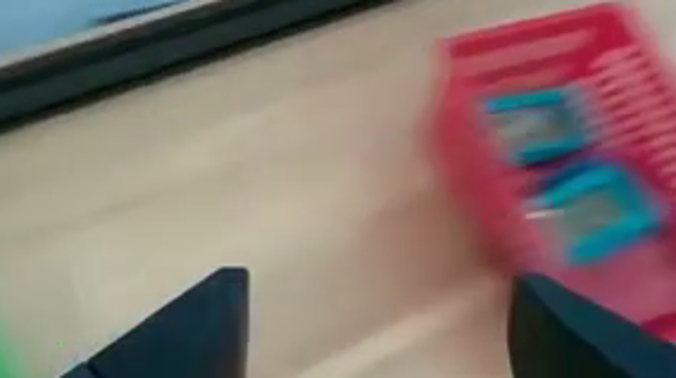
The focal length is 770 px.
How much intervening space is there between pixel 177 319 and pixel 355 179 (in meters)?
0.27

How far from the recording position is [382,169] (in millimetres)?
363

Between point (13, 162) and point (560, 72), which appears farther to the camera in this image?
point (560, 72)

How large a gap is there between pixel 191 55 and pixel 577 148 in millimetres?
191

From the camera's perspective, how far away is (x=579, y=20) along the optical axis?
1.200 ft

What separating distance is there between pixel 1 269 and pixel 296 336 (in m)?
0.12

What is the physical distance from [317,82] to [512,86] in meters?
0.10

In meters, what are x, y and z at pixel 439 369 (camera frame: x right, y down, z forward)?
(0.042, 0.076, 0.328)

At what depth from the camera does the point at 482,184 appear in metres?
0.33

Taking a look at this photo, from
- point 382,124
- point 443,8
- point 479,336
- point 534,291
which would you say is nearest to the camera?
point 534,291

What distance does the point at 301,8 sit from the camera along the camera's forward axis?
37.7 cm

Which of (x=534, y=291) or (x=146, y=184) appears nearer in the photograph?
(x=534, y=291)

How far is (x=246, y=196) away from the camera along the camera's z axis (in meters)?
0.34

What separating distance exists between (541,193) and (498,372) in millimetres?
83

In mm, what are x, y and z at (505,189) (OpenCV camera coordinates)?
(67, 0, 316)

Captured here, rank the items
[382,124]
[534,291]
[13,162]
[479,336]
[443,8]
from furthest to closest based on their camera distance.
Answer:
[443,8] > [382,124] > [479,336] > [13,162] > [534,291]

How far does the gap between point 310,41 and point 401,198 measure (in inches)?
3.66

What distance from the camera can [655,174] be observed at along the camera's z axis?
1.190ft

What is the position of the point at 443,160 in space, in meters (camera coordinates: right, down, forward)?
(0.050, -0.014, 0.367)

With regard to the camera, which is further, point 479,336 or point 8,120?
point 479,336

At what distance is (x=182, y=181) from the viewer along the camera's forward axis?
0.33 metres

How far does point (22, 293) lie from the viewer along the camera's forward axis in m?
0.29

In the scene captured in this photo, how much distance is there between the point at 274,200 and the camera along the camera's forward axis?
34.1 cm
